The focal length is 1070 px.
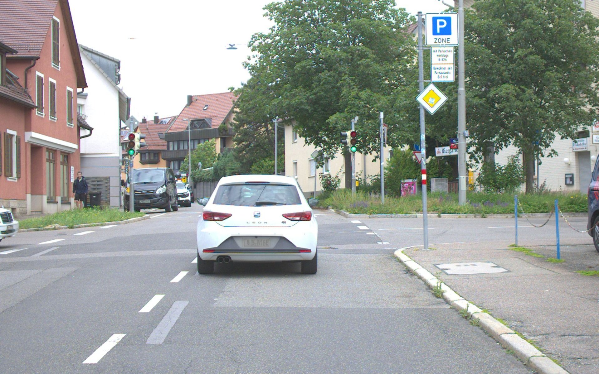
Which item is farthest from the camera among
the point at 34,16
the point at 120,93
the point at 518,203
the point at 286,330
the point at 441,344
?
the point at 120,93

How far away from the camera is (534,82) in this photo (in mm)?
37601

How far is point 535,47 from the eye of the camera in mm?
36552

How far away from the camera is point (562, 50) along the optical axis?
3613 cm

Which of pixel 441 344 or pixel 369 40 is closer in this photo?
pixel 441 344

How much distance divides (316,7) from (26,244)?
2744cm

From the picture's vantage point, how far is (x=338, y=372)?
26.8 ft

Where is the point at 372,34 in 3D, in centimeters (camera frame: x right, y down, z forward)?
(328, -646, 4663)

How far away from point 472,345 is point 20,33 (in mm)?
35155

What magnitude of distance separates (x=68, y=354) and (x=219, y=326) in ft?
6.52

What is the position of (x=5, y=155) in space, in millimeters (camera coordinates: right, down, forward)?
(-10073, -937, 36909)

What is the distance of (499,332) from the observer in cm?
979

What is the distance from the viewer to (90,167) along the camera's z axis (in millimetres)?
49274

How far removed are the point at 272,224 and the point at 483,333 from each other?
16.0 feet

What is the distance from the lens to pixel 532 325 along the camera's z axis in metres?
10.1

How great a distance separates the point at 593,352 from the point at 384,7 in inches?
1588

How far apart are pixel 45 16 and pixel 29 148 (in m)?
6.05

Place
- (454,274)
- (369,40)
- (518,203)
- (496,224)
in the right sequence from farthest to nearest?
(369,40) → (518,203) → (496,224) → (454,274)

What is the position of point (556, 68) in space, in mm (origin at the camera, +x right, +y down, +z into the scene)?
(9117, -4030, 37640)

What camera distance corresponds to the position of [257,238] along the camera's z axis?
1413 cm

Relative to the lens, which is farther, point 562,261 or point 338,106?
point 338,106

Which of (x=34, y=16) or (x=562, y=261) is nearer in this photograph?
(x=562, y=261)

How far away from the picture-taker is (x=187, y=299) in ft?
41.0
